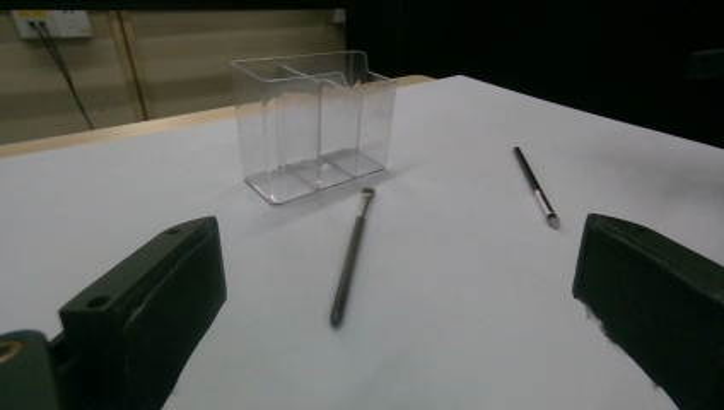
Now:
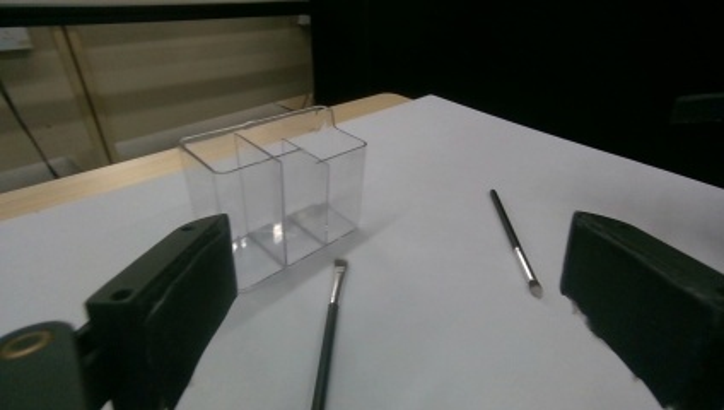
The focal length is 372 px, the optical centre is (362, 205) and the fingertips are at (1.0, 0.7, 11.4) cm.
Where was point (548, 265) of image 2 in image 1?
[566, 206]
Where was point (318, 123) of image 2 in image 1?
[354, 67]
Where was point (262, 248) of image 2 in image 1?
[297, 176]
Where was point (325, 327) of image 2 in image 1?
[351, 235]
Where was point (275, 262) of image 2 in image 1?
[309, 186]
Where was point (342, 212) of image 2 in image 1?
[370, 156]
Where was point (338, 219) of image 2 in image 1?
[367, 161]
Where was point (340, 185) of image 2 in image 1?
[370, 134]
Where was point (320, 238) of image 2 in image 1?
[349, 172]
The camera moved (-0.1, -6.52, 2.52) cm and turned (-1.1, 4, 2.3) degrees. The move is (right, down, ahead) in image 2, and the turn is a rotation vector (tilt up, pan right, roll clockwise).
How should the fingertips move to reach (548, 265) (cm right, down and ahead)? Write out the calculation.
Match in image 1: (566, 206)
Lens distortion: small
Without the rotation = (566, 206) rotated by (1.1, -4, -2.3) degrees = (533, 192)
Shift in y = 192 - 265 = -73 px
Pixels from centre = 192 - 205 = -13 px
Depth = (focal length * move down - pixels from centre * move ahead) / shift = (372 * (-6.52) - (-13) * 2.52) / (-73) = (-2425.44 - (-32.76)) / (-73) = -2392.68 / (-73) = 32.8 cm
Right of the camera: about 16.5 cm
Down from the camera: about 5.4 cm
From the fingertips = (right, down, depth) - fingertips = (16.5, 5.4, 32.8) - (1.0, 0.7, 11.4) = (15.5, 4.7, 21.4) cm
Would the fingertips close on that exact spot? no
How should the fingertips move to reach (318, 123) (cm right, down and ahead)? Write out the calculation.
Match in image 1: (354, 67)
Lens distortion: small
Without the rotation = (354, 67) rotated by (1.1, -4, -2.3) degrees = (322, 59)
Shift in y = 59 - 123 = -64 px
Pixels from centre = 59 - 205 = -146 px
Depth = (focal length * move down - pixels from centre * move ahead) / shift = (372 * (-6.52) - (-146) * 2.52) / (-64) = (-2425.44 - (-367.92)) / (-64) = -2057.52 / (-64) = 32.1 cm
Right of the camera = (x - centre x) * depth / focal length = (318 - 362) * 32.1 / 372 = -3.8 cm
Down from the camera = (y - centre y) * depth / focal length = (123 - 205) * 32.1 / 372 = -7.1 cm
From the fingertips = (right, down, depth) - fingertips = (-3.8, -7.1, 32.1) - (1.0, 0.7, 11.4) = (-4.8, -7.8, 20.7) cm
Would the fingertips close on that exact spot? no
